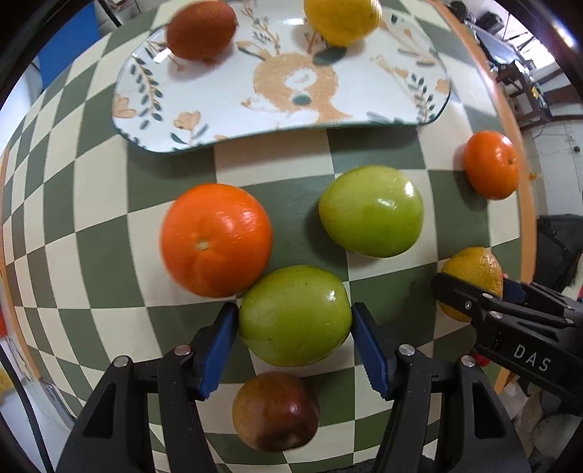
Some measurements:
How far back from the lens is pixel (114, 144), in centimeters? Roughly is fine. 13 centimeters
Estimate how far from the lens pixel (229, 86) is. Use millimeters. 129 millimeters
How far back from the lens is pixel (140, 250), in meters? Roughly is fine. 0.14 meters
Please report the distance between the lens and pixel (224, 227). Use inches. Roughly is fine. 4 inches
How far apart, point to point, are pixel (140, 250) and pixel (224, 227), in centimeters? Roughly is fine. 10 centimeters
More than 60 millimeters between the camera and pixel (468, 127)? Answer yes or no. yes
